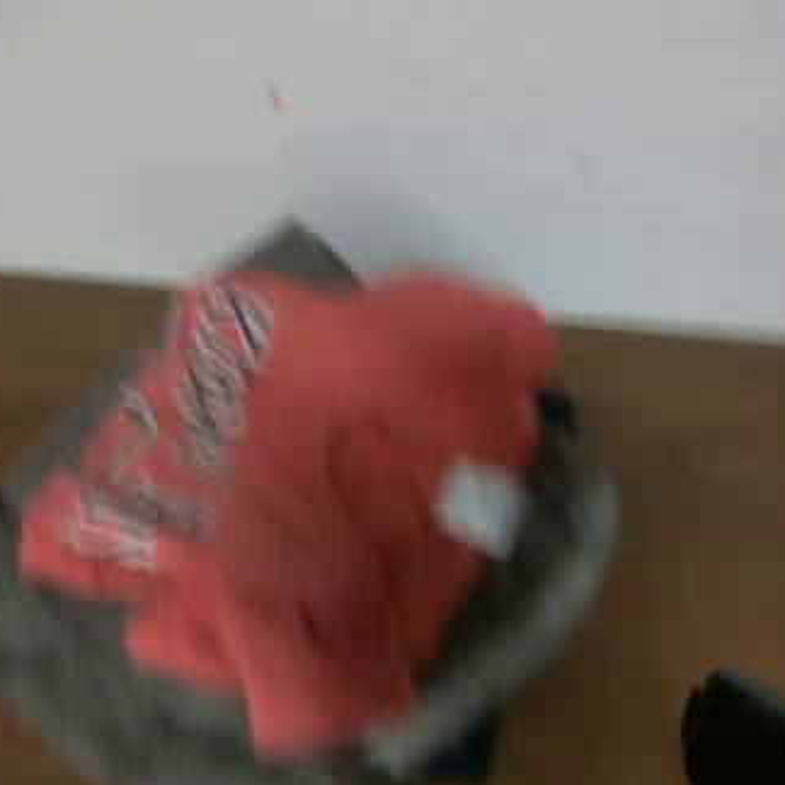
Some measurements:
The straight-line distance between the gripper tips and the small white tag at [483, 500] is 282 millimetres.
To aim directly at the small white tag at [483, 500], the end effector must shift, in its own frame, down.
